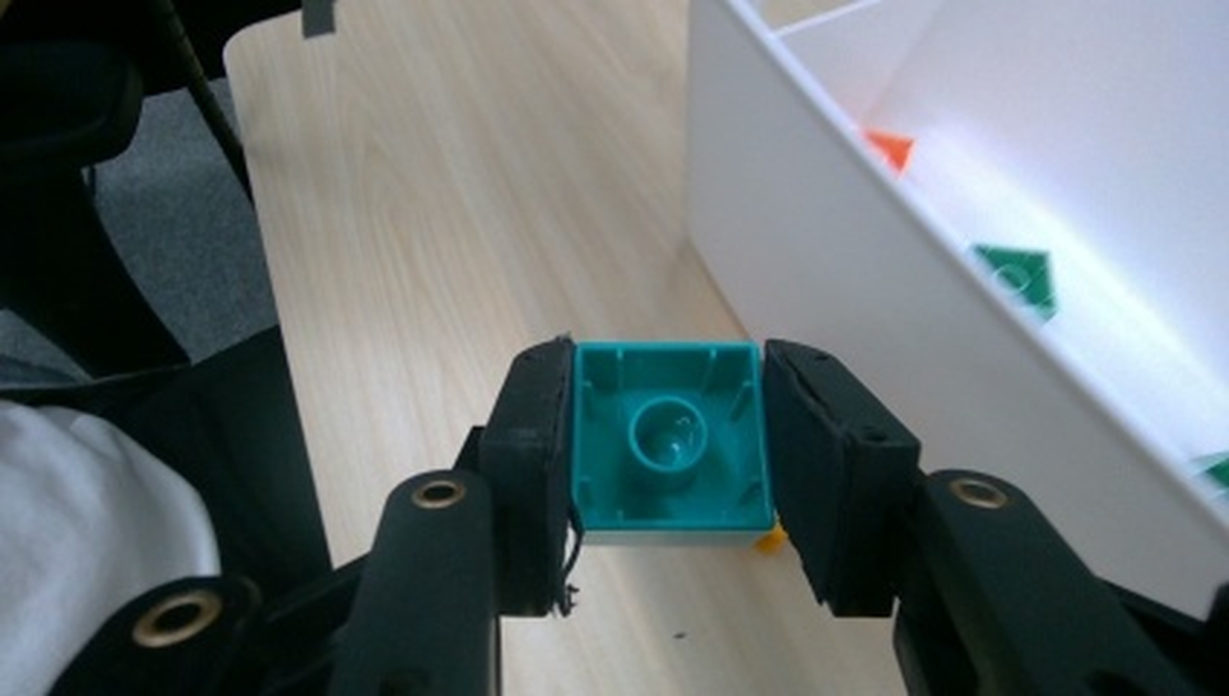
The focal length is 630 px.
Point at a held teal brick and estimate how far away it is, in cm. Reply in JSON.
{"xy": [668, 436], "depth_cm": 9.6}
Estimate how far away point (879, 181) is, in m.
0.140
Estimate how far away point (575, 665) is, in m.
0.227
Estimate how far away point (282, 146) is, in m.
0.367
